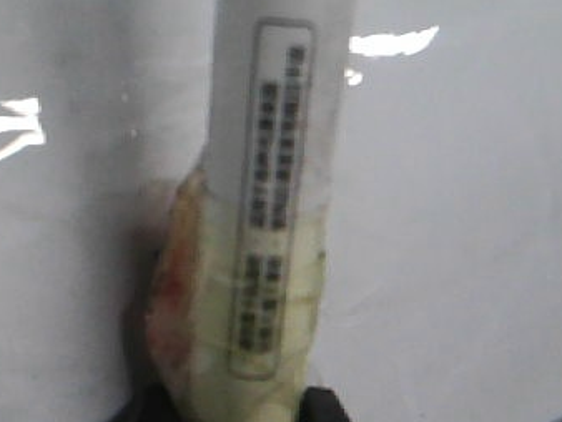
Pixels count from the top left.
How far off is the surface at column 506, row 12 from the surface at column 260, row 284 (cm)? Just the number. 8.3
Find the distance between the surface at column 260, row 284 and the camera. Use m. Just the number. 0.087
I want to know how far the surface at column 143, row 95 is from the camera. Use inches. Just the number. 4.2
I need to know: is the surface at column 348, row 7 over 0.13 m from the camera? no
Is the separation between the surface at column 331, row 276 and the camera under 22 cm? yes
